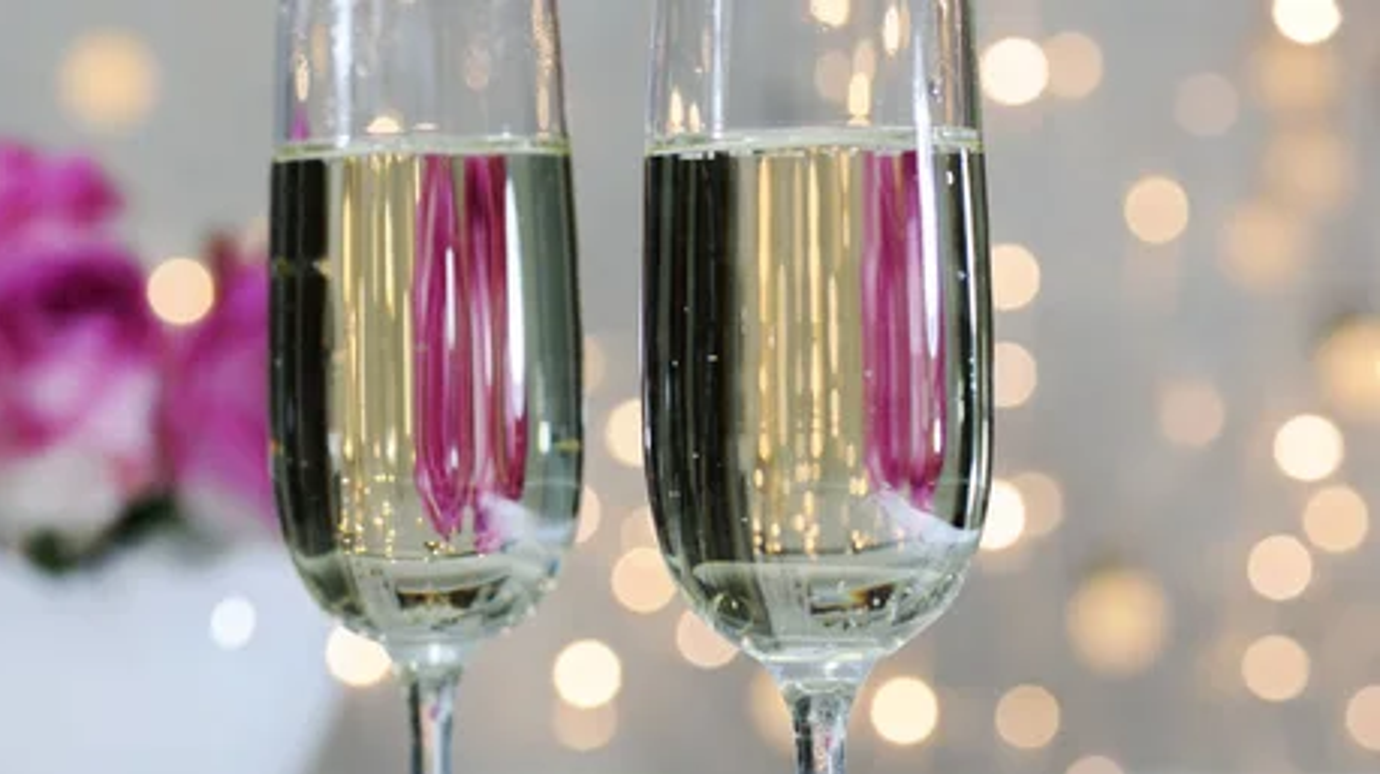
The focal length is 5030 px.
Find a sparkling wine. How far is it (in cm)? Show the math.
Position in the image: (821, 383)
Edges: (821, 131), (821, 661)
Apparent span = 661 - 131 = 530 px
True span ≈ 9.6 cm
Depth = focal length · true span / apparent span = 5030 · 9.6 / 530 = 91.1 cm
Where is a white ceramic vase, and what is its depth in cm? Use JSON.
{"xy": [61, 718], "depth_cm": 126.8}
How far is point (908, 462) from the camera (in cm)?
90.6
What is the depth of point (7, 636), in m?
1.267
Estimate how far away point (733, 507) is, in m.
0.906
